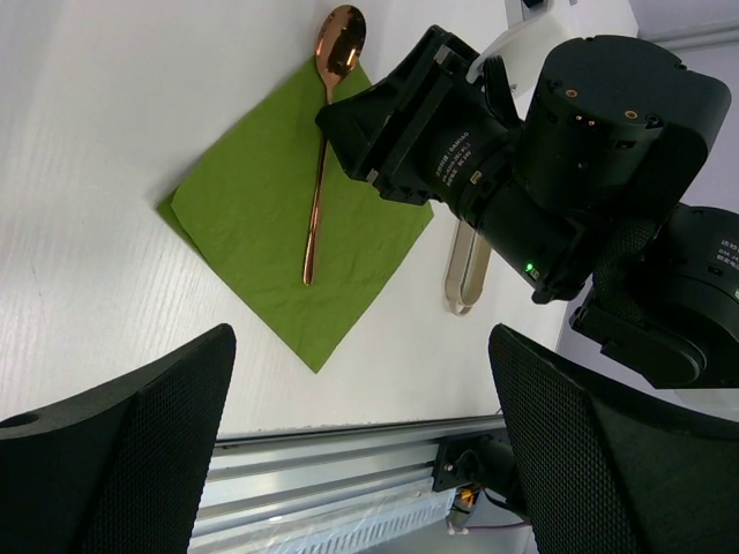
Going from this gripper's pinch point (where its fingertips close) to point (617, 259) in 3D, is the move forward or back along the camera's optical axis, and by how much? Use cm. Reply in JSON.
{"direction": "forward", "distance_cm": 4.7}

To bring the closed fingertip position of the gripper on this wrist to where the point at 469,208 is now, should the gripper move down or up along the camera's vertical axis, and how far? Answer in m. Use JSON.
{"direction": "up", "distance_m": 0.058}

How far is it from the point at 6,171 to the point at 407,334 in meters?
0.35

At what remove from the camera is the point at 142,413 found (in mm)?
87

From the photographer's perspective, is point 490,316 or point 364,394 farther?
point 490,316

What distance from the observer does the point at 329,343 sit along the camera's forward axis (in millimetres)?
400

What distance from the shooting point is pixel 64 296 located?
249 mm

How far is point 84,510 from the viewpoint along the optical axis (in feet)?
0.23

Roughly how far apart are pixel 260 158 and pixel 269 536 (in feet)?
1.04

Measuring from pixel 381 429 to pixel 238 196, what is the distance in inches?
11.56

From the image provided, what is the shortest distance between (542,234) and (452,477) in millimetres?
451

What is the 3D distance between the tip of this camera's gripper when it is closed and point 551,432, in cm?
6.7

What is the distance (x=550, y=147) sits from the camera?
0.18 meters

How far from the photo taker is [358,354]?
0.43 meters

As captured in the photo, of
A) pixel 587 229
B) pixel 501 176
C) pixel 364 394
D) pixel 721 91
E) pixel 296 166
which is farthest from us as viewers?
pixel 364 394

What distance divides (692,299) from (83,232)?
0.985ft

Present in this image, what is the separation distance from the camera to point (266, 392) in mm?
362

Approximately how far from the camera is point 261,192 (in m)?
0.32

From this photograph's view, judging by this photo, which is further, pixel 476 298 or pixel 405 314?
pixel 476 298

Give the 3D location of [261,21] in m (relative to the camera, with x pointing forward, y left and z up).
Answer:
(0.298, 0.072, 0.171)

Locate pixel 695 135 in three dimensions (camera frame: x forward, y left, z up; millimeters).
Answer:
(154, -112, 49)

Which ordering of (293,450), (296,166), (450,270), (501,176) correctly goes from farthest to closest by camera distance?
1. (450,270)
2. (293,450)
3. (296,166)
4. (501,176)

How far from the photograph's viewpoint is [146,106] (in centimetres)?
25.9

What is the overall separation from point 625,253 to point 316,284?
0.24 metres

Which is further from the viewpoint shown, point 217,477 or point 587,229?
point 217,477

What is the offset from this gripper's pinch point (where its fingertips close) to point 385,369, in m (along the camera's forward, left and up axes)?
(0.314, -0.018, -0.074)

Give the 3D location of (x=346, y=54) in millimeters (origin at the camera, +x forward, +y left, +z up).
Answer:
(340, 18, 170)
